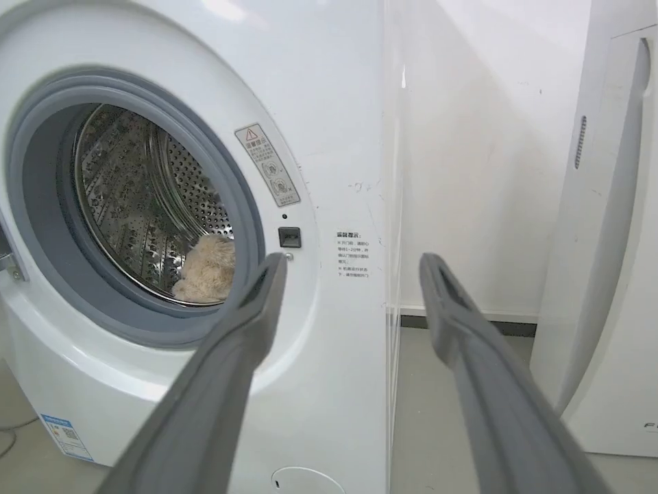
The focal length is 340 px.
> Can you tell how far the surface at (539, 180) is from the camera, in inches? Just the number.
28.0
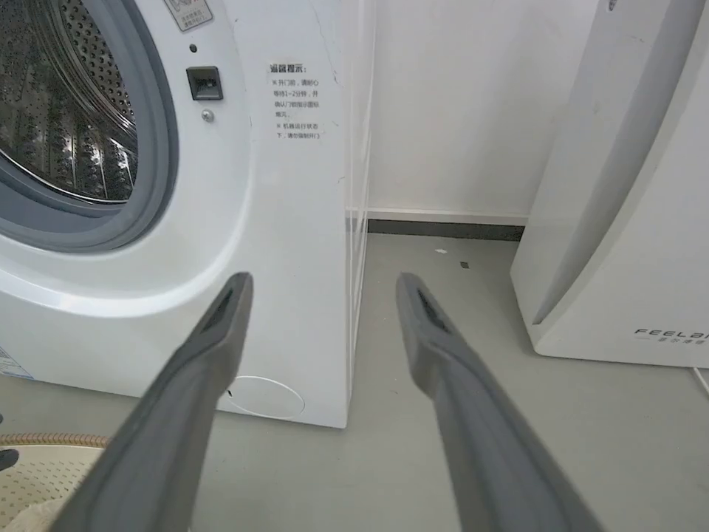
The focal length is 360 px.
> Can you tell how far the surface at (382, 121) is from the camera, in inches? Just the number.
29.5
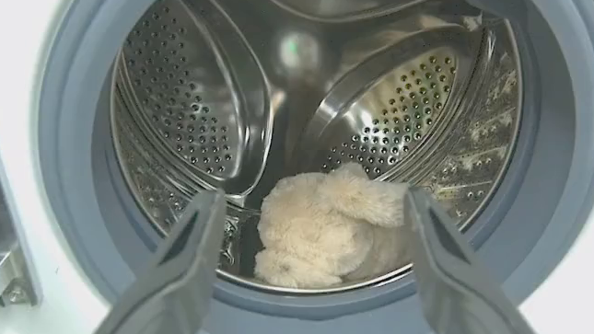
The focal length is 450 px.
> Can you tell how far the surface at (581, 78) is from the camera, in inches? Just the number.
9.7
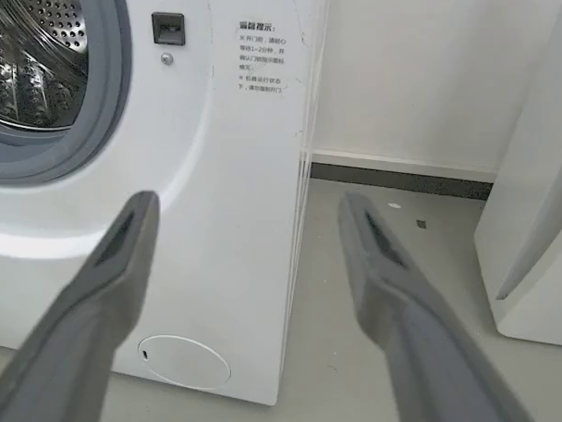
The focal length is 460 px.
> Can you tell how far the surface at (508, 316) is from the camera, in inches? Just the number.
26.7
